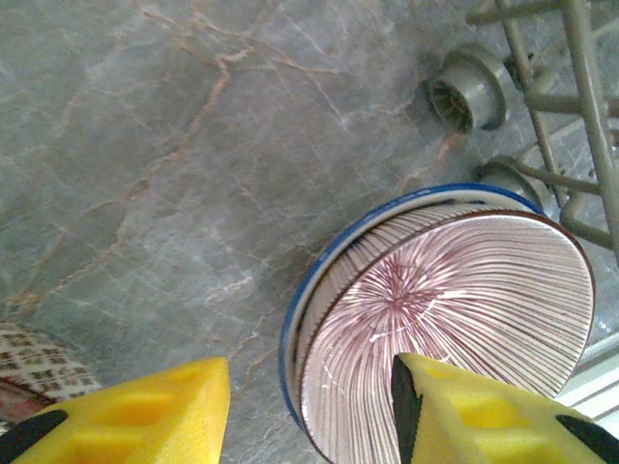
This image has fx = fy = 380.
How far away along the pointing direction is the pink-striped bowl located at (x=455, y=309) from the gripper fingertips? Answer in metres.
0.073 metres

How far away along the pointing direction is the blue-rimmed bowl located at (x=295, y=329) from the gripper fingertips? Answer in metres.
0.029 metres

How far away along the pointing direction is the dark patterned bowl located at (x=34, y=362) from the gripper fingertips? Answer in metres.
0.013 metres

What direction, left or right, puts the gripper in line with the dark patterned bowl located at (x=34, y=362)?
left

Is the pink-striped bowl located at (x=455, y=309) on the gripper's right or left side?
right

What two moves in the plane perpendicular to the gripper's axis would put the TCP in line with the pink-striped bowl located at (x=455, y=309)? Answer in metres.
0.067 metres right and 0.035 metres down

